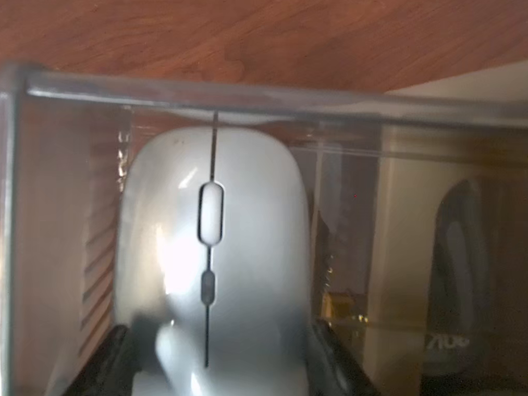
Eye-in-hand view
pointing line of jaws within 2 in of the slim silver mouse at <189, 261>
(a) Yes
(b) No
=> (a)
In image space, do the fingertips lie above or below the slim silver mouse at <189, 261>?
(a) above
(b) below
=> (b)
